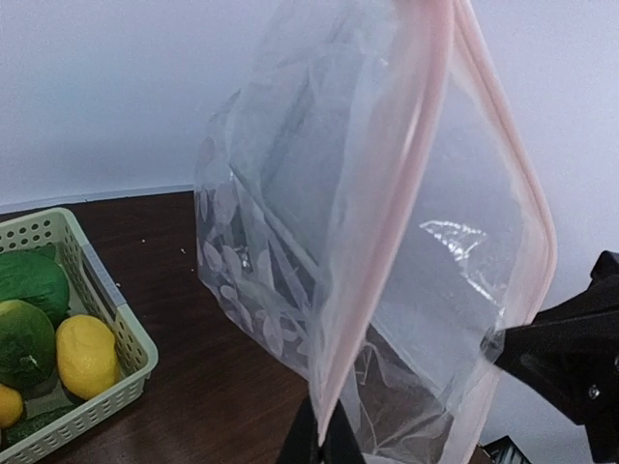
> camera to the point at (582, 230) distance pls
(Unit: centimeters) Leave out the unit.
33.4
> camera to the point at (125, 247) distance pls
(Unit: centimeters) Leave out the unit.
38.4
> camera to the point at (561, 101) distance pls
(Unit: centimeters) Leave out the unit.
32.6
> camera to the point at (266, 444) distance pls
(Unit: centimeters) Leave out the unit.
29.3
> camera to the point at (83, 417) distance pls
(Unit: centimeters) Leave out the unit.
18.1
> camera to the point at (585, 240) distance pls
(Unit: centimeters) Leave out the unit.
33.2
